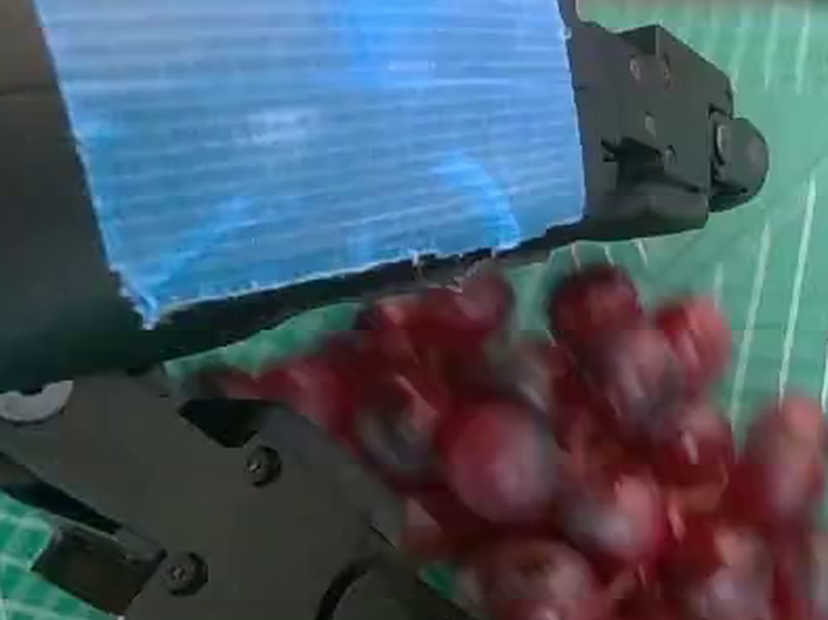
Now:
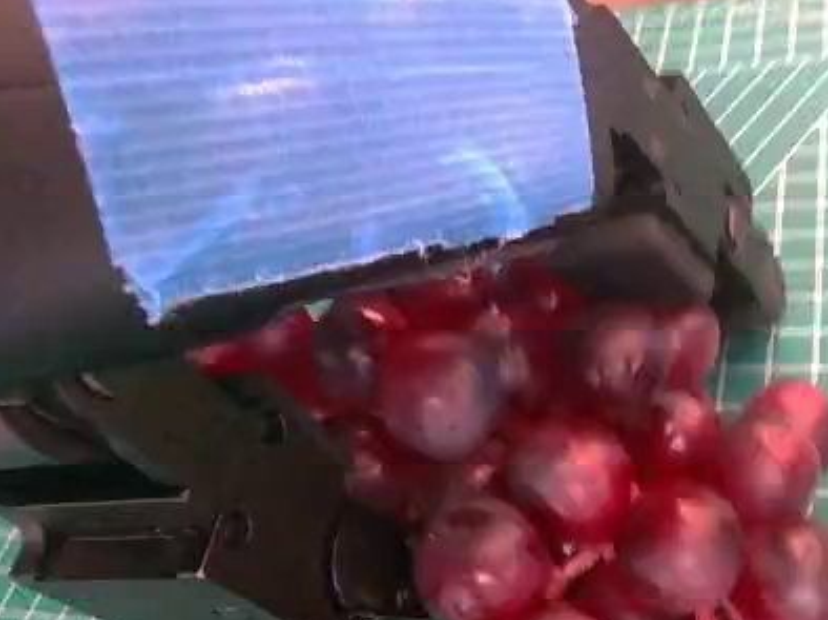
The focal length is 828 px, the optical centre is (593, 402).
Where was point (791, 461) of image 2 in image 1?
[802, 469]
